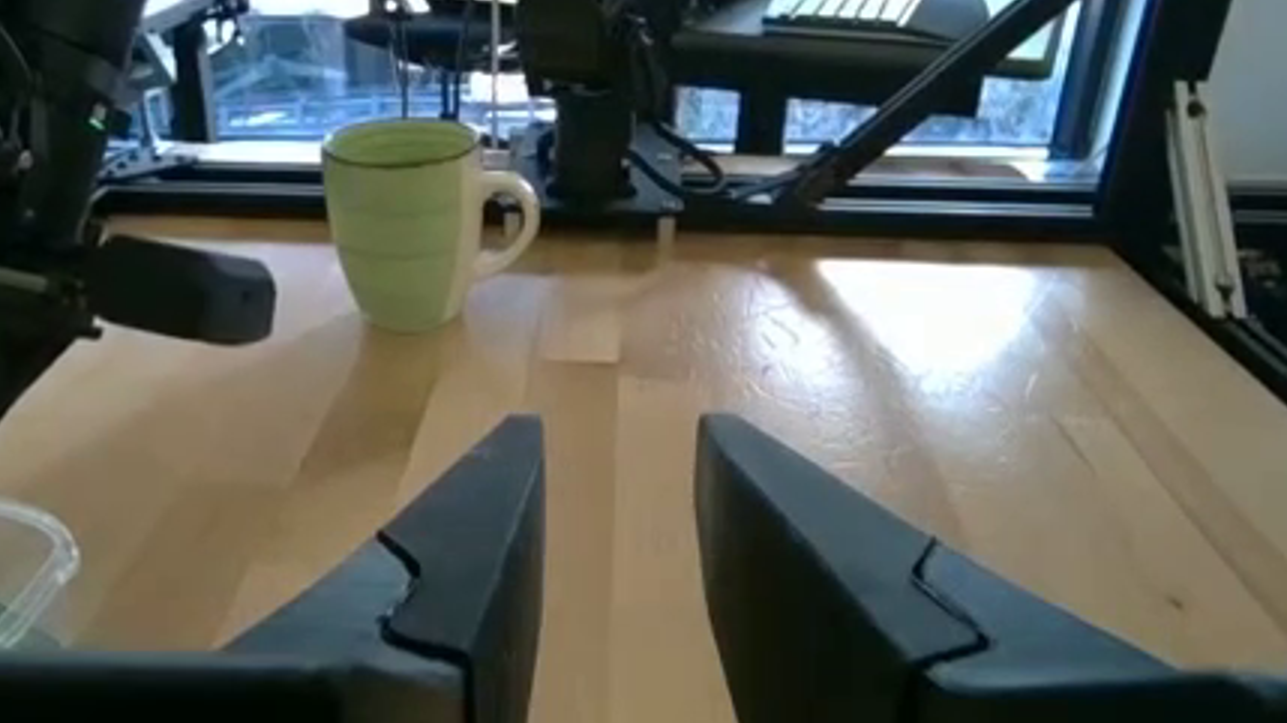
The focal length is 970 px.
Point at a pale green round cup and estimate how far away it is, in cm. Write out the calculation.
Pixel: (409, 187)
Opposite edges: (416, 122), (455, 316)
Span in the image = √((455 - 416)² + (316 - 122)²) = 198 px
Physical span ≈ 11.2 cm
Depth = focal length · physical span / span in the image = 970 · 11.2 / 198 = 54.9 cm
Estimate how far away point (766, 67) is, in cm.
95.2
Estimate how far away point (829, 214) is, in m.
0.678
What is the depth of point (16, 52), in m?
0.290
